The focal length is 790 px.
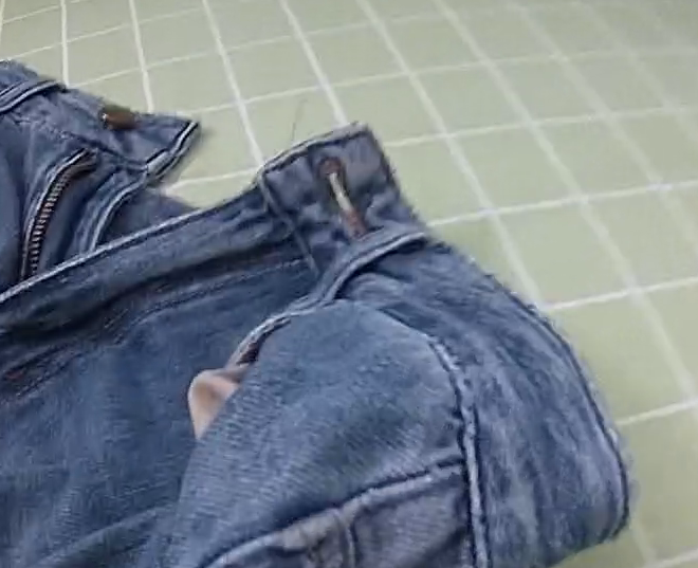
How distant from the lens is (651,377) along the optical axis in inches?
9.50

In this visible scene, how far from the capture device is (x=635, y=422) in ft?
0.754

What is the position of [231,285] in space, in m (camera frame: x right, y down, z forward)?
(-0.037, 0.000, 0.251)

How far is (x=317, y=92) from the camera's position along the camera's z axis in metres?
0.337

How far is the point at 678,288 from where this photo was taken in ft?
0.876

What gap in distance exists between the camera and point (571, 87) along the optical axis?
34.1 cm

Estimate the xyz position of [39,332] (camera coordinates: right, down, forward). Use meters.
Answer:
(-0.097, 0.013, 0.235)

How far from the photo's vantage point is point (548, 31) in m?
0.369

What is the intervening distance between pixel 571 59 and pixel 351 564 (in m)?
0.300

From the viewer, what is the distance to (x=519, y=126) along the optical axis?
324mm

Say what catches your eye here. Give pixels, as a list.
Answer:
- zip (55,199)

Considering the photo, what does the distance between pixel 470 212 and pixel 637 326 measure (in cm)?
7.4

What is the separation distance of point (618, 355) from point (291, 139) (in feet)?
0.499

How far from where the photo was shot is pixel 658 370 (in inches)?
9.56

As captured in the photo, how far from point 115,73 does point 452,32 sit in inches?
6.28
